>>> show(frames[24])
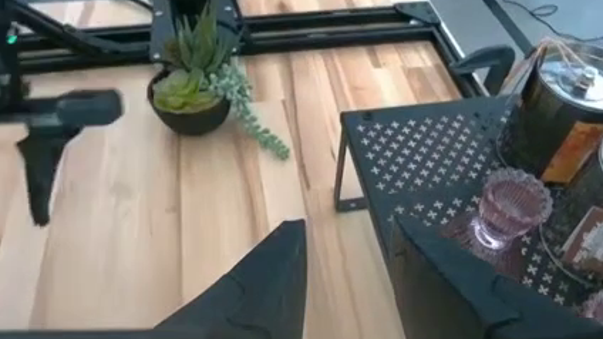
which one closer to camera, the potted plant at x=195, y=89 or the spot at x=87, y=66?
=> It looks like the potted plant at x=195, y=89 is nearer.
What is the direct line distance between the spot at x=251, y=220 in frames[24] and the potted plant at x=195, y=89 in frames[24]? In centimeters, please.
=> Roughly 16.5 cm.
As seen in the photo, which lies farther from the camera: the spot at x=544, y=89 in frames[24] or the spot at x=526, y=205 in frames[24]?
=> The spot at x=544, y=89 in frames[24], it's more distant.
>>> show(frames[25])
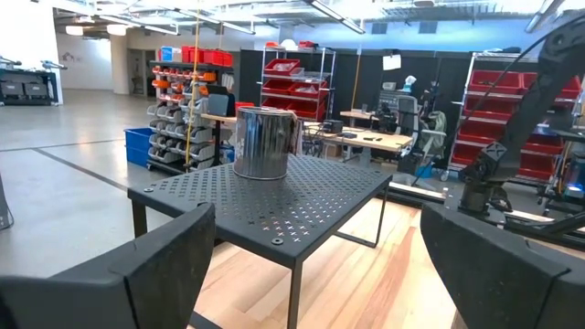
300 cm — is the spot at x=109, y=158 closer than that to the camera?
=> no
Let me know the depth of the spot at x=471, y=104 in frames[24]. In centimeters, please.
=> I'd say 43.2 cm.
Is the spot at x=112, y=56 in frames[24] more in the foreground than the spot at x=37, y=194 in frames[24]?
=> no
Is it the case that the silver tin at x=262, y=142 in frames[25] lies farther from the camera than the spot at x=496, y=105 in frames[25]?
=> no
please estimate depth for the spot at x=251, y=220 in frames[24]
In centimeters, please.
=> Depth: 51.1 cm.
